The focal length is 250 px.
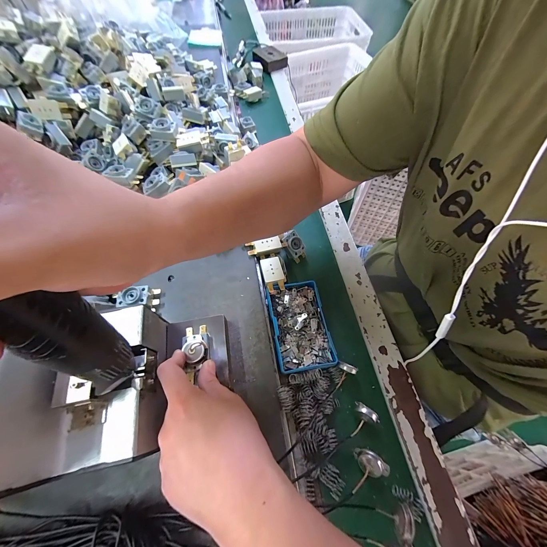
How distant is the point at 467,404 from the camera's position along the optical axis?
30.4 cm

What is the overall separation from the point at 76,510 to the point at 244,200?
0.319m

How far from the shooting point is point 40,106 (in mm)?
389

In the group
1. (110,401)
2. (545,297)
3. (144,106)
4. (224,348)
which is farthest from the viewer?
(144,106)

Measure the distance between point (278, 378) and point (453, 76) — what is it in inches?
12.45

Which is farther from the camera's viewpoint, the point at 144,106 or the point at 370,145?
the point at 144,106

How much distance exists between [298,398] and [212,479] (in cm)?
14.7

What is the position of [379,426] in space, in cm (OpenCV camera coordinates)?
(12.2, 17.5, 28.3)

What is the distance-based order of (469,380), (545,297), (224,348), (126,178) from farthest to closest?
(126,178), (469,380), (224,348), (545,297)

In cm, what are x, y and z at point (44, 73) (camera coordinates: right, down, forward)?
(-36.9, -32.2, 39.8)

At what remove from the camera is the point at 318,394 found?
0.292 meters

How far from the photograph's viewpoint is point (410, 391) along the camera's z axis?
0.991ft

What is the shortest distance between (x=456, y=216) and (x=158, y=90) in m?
0.542

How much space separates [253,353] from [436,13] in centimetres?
33.3

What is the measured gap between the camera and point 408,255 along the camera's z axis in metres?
0.335

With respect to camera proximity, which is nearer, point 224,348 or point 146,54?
point 224,348

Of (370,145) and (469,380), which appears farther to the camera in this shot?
(469,380)

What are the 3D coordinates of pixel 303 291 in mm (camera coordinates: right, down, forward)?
(43, 25, 349)

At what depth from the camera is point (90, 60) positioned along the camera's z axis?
434 millimetres

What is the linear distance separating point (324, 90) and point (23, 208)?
145.4 cm

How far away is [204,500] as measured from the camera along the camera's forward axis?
0.158 m

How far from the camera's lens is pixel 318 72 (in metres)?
1.124

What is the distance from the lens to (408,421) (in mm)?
288
